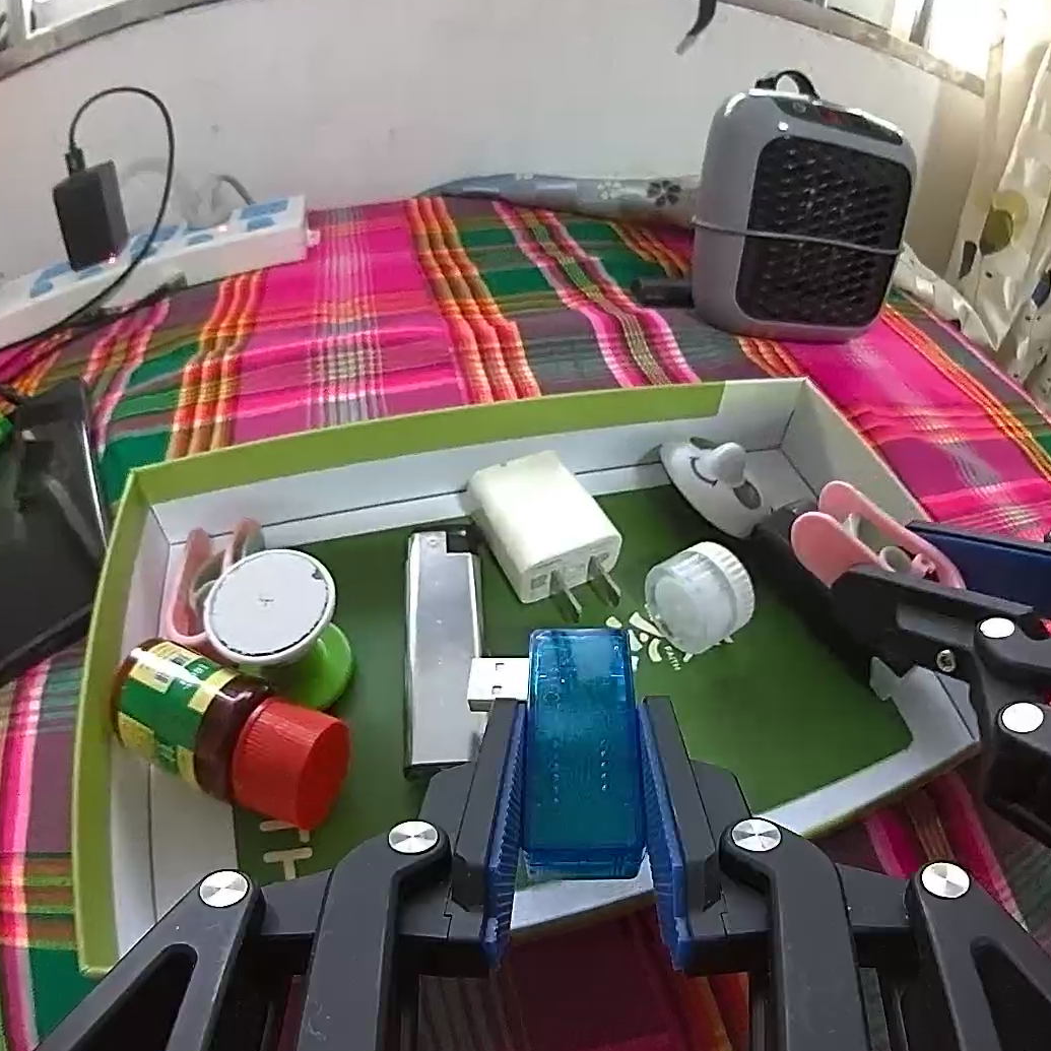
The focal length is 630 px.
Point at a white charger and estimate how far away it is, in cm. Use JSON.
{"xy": [551, 539], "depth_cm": 17.3}
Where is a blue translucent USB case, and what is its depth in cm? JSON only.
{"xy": [585, 796], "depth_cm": 10.7}
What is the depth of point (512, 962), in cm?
11.8
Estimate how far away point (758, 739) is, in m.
0.159
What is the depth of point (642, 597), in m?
0.187
